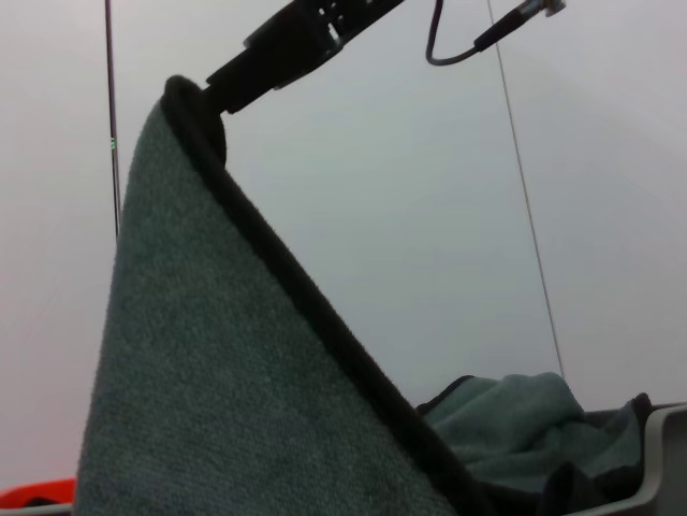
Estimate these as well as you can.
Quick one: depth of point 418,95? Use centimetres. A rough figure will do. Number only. 62
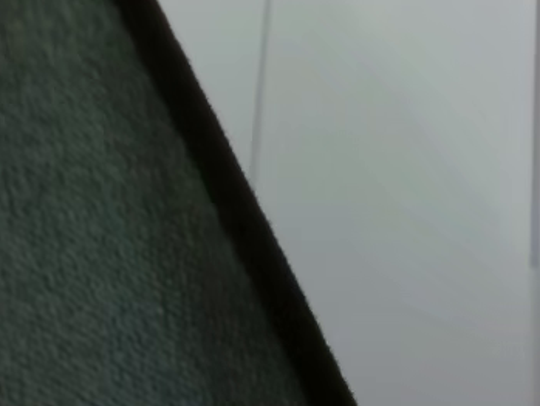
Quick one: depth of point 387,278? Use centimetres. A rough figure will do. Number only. 76
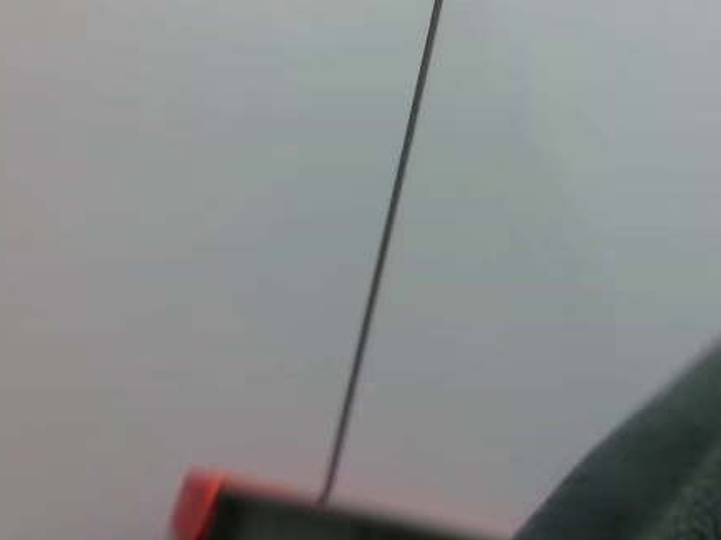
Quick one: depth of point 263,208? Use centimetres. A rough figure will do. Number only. 49
